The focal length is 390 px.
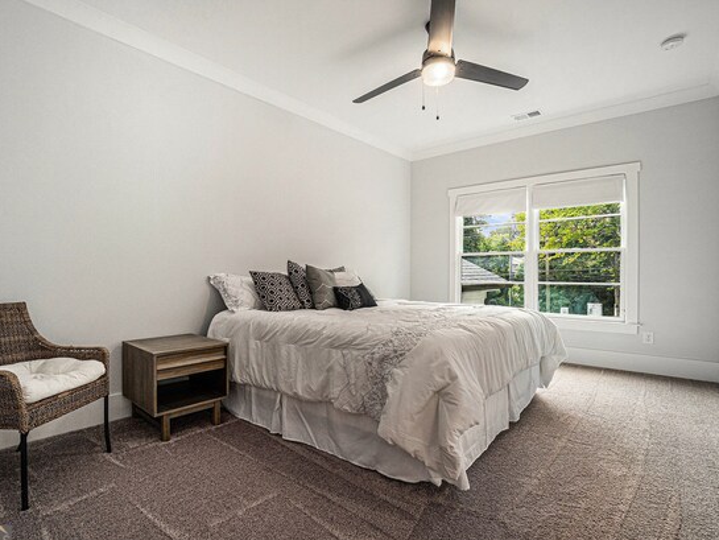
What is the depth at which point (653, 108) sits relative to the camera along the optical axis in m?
4.10

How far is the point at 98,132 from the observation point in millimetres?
2671

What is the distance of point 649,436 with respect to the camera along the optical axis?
2594mm

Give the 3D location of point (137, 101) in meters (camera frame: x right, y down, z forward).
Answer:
(-1.67, -1.27, 2.88)

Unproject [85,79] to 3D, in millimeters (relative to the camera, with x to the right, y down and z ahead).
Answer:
(-1873, -1296, 2604)

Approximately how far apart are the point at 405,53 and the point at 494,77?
791mm

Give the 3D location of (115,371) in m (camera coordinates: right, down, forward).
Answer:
(-1.77, 0.73, 2.76)

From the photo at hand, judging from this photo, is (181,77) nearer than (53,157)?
No

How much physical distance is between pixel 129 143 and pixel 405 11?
7.15ft

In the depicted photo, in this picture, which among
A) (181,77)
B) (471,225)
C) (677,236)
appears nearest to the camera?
(181,77)

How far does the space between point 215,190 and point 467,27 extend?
237 centimetres

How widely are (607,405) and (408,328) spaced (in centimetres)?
208

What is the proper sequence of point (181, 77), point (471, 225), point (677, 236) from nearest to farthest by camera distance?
point (181, 77)
point (677, 236)
point (471, 225)

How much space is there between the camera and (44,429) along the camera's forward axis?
2396 millimetres

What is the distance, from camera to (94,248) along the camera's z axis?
2.64 meters

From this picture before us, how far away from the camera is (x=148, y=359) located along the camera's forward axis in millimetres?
2430

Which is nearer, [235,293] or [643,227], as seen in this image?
[235,293]

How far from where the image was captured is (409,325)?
2353 mm

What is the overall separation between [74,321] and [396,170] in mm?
4319

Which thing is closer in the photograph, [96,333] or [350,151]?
[96,333]

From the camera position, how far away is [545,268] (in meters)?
4.80

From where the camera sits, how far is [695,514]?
1.77m

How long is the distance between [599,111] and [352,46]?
9.80 ft
